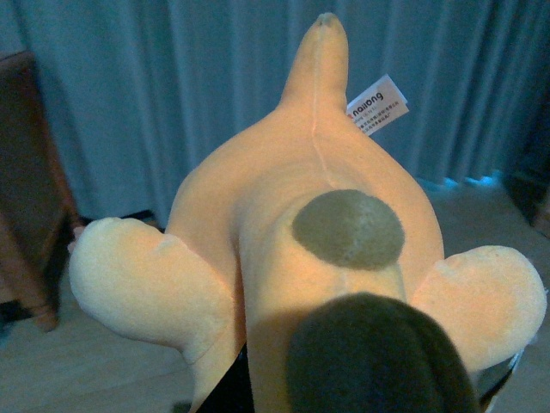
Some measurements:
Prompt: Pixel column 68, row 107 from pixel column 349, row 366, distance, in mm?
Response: 1035

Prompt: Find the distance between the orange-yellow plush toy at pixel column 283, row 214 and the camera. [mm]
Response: 81

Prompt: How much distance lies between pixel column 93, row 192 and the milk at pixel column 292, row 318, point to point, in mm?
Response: Milk not found

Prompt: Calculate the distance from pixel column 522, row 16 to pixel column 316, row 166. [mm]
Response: 1221

